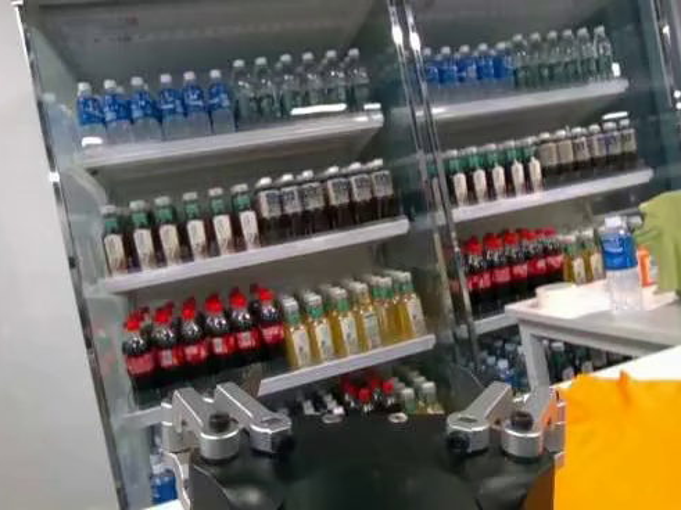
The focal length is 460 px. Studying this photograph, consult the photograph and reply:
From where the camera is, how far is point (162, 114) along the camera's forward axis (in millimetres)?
1226

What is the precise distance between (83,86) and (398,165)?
0.897m

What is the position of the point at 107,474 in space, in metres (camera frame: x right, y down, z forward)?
(-0.856, 0.805, 1.630)

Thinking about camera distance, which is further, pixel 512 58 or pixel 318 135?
pixel 512 58

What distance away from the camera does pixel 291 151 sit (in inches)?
59.87

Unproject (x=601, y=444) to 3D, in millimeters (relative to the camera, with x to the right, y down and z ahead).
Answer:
(279, 202, 487)

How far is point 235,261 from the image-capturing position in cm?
122.8

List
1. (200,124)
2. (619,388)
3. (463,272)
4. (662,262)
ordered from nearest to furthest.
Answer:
(619,388) → (662,262) → (200,124) → (463,272)

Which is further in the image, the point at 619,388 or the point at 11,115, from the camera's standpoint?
the point at 11,115

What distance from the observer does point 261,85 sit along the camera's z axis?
53.19 inches

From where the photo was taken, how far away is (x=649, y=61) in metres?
1.622

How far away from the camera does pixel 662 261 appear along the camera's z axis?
951 mm

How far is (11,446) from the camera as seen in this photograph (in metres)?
1.561

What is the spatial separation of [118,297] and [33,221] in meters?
0.536

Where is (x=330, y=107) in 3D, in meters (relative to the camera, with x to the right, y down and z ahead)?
(-0.031, -0.453, 1.404)

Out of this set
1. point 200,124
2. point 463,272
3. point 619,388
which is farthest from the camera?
point 463,272

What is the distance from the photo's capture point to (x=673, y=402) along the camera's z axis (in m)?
0.544

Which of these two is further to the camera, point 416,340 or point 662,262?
point 416,340

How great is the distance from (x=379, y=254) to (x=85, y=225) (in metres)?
0.953

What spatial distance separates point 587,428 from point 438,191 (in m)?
0.826

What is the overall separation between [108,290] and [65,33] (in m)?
0.697

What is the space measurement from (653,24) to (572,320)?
4.068 feet

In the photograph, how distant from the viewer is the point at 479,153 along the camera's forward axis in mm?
1502
